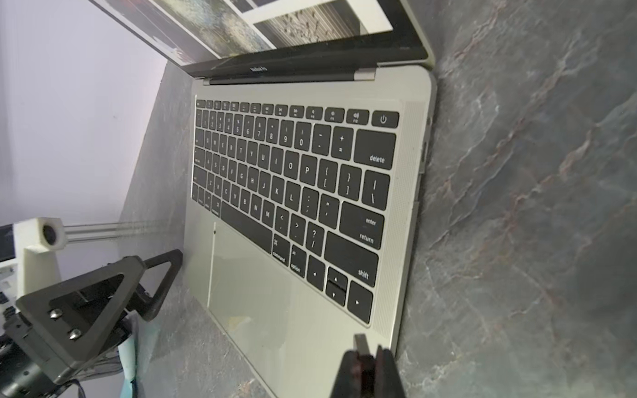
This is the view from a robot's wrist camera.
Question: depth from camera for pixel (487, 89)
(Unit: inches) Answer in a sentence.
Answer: From where the picture was taken, pixel (487, 89) is about 4.5 in away.

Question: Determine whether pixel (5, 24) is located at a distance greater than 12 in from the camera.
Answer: Yes.

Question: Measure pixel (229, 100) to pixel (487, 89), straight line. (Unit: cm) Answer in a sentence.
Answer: The distance of pixel (229, 100) from pixel (487, 89) is about 22.8 cm.

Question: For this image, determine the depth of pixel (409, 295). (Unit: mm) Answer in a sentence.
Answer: Measured from the camera, pixel (409, 295) is 147 mm away.

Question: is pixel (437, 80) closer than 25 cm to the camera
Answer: Yes.

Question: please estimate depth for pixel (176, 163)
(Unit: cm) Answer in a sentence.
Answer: In this image, the depth of pixel (176, 163) is roughly 43.8 cm.

